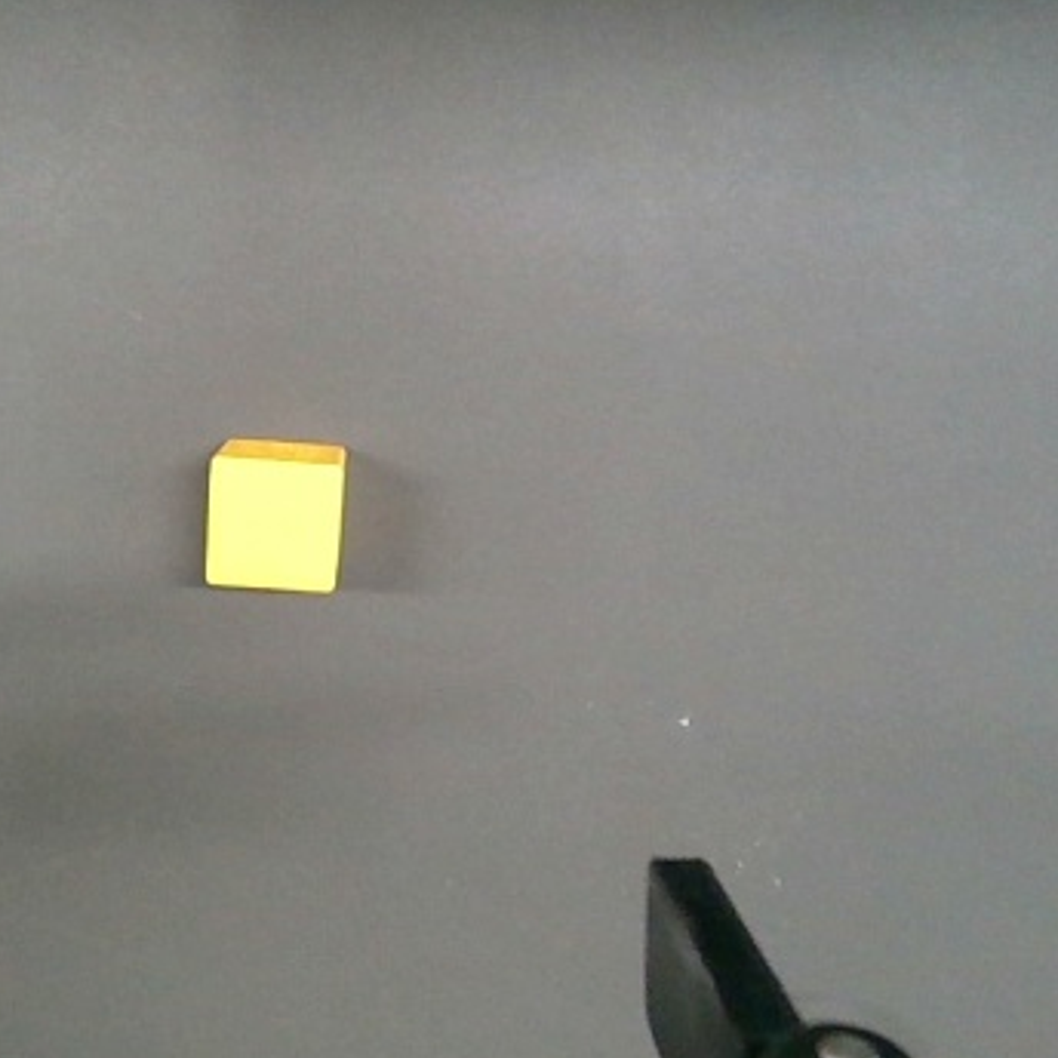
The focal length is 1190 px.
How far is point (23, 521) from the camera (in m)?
0.50
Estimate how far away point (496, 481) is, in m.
0.49
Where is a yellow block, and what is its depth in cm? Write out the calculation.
Location: (272, 490)
Opposite edges: (210, 511), (339, 519)
Size in pixels = √((339 − 210)² + (519 − 511)²) = 129 px
Real size ≈ 4.8 cm
Distance from the camera = focal length × real size ÷ size in pixels = 1190 × 4.8 ÷ 129 = 44.3 cm
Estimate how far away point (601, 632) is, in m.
0.50
